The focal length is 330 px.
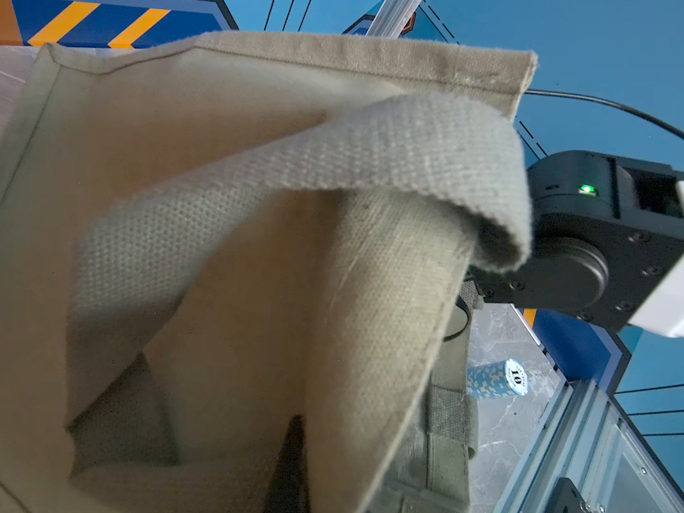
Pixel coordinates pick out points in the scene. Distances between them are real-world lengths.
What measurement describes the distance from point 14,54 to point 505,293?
20.82 inches

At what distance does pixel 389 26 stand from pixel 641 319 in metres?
0.664

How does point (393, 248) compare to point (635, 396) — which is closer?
point (393, 248)

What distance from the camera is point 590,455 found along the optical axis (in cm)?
54.6

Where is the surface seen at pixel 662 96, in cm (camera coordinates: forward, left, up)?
(46.2, -42.3, 20.0)

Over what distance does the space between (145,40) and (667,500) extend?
3.451 feet

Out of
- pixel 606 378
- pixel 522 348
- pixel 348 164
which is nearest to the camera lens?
pixel 348 164

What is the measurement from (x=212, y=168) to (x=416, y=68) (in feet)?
0.269

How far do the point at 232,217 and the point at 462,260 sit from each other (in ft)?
0.163

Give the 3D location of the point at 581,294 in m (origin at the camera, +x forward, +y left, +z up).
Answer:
(0.171, -0.117, -0.017)

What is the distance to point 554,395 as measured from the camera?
1.913ft

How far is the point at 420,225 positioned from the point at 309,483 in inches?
2.18

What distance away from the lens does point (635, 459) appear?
601 mm

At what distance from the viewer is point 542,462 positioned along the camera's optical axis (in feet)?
1.613

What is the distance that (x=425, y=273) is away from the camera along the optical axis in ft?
0.217

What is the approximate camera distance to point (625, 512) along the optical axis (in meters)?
0.538

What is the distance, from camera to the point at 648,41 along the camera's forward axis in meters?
0.454

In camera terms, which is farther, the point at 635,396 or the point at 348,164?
the point at 635,396

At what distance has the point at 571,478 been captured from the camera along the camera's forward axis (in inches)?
19.88

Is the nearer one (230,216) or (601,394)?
(230,216)

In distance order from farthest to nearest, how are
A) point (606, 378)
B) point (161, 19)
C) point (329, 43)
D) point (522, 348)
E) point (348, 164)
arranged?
1. point (606, 378)
2. point (522, 348)
3. point (161, 19)
4. point (329, 43)
5. point (348, 164)

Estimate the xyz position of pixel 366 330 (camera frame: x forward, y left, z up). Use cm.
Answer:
(6.7, -0.5, -1.4)

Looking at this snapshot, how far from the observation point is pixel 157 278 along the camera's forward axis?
7.8 cm
